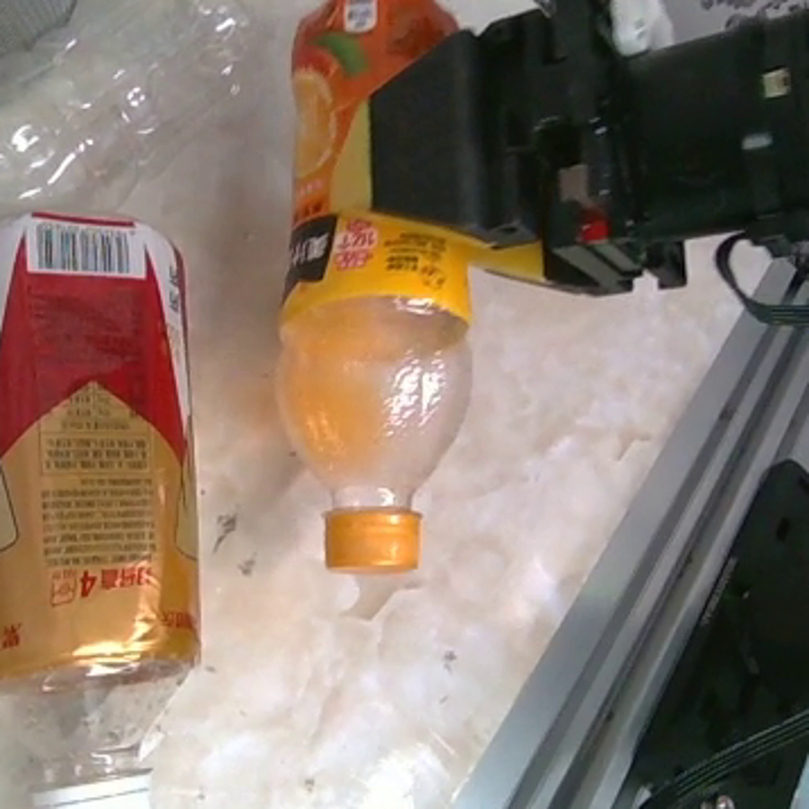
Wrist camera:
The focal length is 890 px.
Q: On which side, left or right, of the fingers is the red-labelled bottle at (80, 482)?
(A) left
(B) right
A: (A) left
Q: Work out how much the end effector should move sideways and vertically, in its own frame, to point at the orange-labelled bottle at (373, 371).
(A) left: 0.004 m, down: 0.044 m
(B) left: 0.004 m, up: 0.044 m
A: (A) left: 0.004 m, down: 0.044 m
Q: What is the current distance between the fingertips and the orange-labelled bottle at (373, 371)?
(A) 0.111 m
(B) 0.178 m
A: (B) 0.178 m
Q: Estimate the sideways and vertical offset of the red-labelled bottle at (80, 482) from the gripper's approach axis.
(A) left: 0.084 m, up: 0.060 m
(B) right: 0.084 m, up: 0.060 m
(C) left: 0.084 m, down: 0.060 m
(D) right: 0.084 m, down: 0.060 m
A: (C) left: 0.084 m, down: 0.060 m
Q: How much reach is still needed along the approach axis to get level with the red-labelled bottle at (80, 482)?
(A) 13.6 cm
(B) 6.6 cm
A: (A) 13.6 cm
